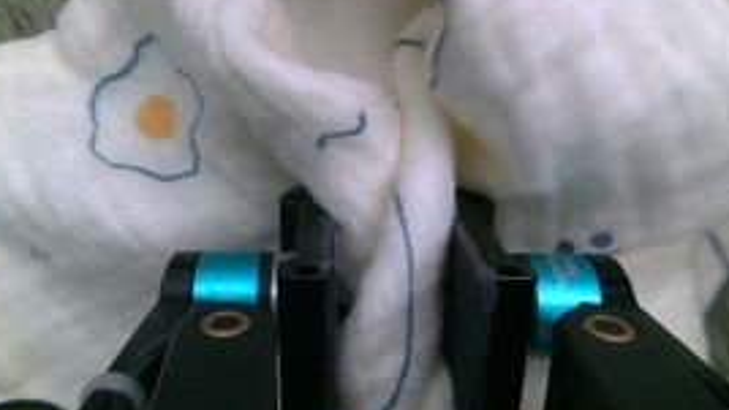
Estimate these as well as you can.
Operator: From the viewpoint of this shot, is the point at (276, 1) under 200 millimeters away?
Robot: Yes
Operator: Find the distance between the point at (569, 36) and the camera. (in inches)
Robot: 3.4 inches.
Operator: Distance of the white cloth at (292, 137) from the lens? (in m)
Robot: Looks like 0.094 meters.
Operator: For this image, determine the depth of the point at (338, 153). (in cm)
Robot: Close to 9.3 centimeters.
